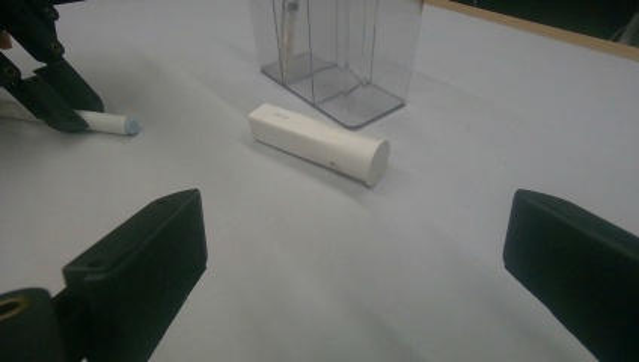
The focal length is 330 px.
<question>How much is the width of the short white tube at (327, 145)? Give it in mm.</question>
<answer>23 mm.</answer>
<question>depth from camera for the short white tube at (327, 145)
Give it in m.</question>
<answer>0.182 m.</answer>
